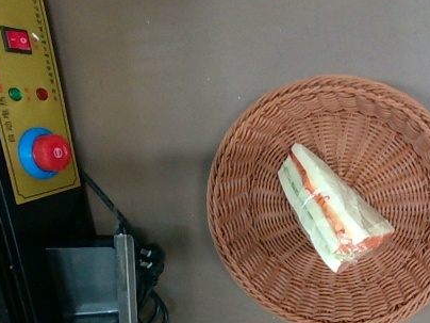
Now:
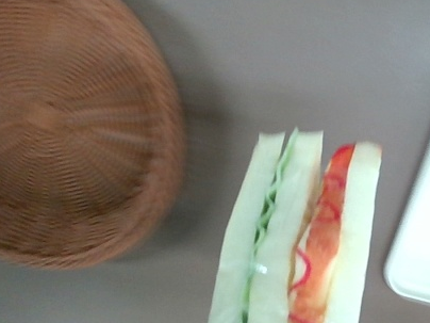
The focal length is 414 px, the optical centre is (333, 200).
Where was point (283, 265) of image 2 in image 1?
out of view
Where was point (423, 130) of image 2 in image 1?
out of view
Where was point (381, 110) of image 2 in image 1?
out of view
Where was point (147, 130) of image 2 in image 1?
[426, 195]
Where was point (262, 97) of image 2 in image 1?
out of view
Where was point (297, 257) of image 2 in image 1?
out of view
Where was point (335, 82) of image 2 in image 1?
out of view
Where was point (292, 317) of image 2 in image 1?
out of view
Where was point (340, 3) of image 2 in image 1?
out of view
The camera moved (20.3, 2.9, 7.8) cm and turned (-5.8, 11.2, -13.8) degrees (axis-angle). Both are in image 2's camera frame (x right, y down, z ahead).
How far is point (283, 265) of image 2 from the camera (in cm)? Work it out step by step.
Match in image 1: out of view, so can't triangulate
Estimated depth ≈ 11.6 cm
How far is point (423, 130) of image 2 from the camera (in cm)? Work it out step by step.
Match in image 1: out of view, so can't triangulate
Estimated depth ≈ 42.5 cm
